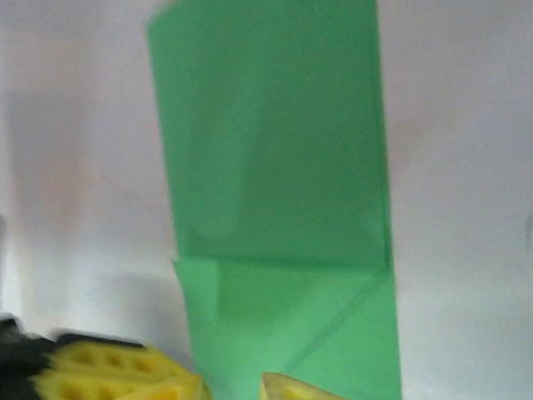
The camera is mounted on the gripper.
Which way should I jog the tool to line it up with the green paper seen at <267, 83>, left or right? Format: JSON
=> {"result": "right"}
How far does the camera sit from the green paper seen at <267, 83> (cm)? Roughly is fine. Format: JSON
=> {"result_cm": 14}
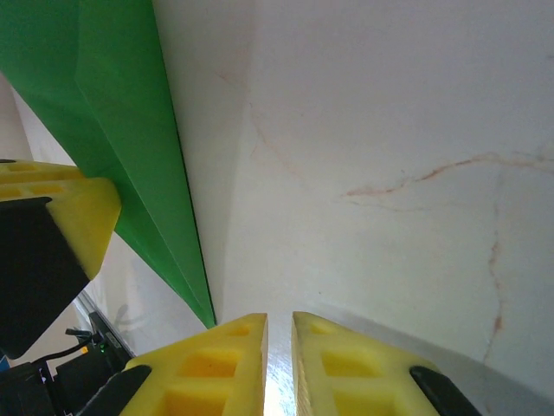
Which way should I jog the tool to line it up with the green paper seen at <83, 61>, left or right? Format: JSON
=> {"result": "left"}
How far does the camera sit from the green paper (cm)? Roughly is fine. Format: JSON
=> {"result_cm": 12}
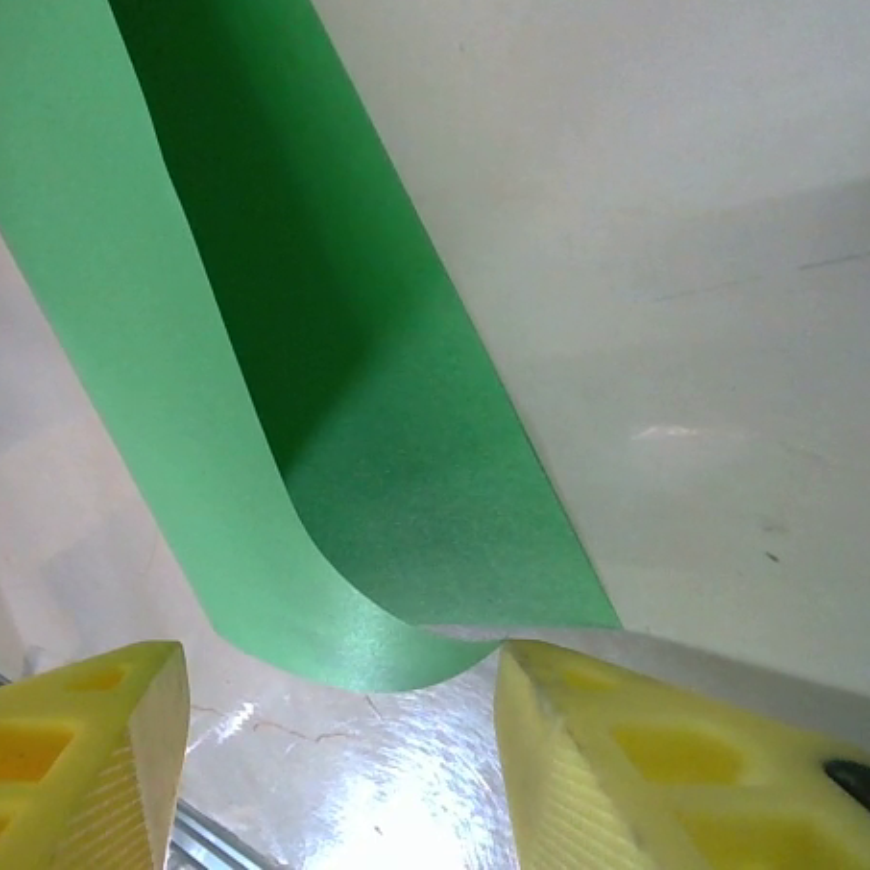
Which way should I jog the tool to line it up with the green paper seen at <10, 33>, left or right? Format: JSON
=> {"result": "left"}
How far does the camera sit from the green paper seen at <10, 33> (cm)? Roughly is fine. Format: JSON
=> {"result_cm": 13}
